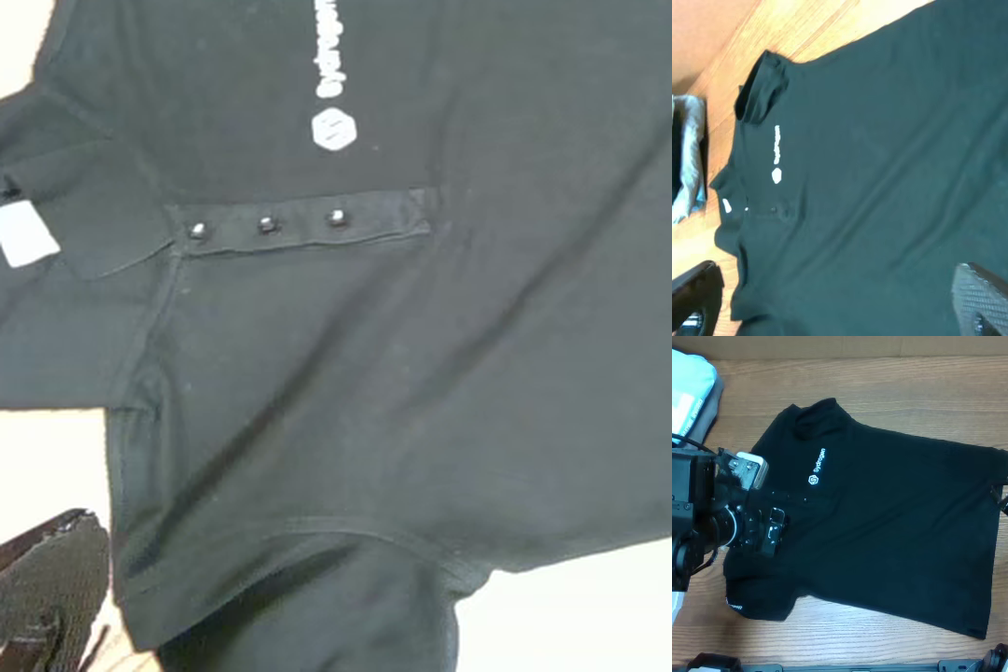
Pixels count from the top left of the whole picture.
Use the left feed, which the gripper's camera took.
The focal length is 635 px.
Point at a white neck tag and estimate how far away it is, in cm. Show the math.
Location: (24, 232)
Edge pixels: (7, 203), (36, 260)
Span in the image = sqrt((36 - 7)^2 + (260 - 203)^2) = 64 px
Actual span ≈ 3.5 cm
Distance from the camera = focal length * actual span / span in the image = 635 * 3.5 / 64 = 34.7 cm
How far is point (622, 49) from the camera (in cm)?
40.6
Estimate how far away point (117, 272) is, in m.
0.337
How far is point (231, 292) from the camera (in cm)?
34.6
